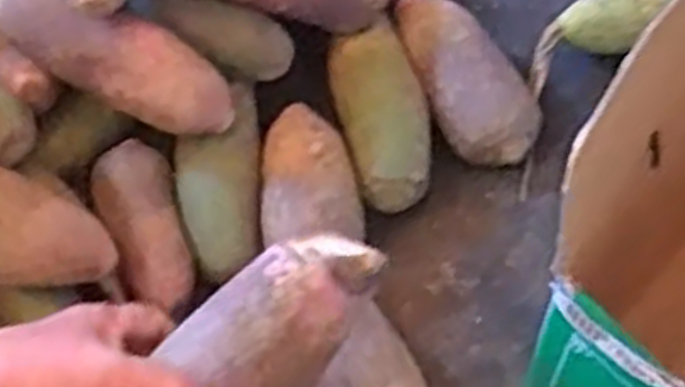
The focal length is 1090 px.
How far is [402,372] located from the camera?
674 mm

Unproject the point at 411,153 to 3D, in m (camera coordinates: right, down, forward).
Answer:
(0.048, -0.028, 0.755)

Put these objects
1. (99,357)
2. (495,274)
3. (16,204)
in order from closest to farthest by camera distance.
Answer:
(99,357), (16,204), (495,274)

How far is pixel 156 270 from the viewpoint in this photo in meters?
0.732

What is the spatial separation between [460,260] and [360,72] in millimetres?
151

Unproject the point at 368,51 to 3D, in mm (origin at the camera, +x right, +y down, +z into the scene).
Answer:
(19, -105, 806)

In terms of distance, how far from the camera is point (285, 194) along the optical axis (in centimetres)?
72.6

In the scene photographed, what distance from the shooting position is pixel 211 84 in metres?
0.719

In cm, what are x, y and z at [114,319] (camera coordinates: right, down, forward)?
(-10.2, 5.6, 49.1)

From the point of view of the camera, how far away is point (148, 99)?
719 millimetres

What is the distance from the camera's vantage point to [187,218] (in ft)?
2.383

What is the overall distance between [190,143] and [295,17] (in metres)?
0.117

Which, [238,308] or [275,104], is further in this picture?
[275,104]

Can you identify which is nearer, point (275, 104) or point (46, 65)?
point (46, 65)

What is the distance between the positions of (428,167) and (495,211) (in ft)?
0.205

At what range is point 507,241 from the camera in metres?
0.772

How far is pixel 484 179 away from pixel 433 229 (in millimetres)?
53

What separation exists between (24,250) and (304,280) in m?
0.240

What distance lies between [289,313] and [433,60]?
36.1 cm

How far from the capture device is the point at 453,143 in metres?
0.783

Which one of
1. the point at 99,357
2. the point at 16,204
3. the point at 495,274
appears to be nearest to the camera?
the point at 99,357

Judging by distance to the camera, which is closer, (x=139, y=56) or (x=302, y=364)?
(x=302, y=364)

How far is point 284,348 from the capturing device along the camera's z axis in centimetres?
48.4
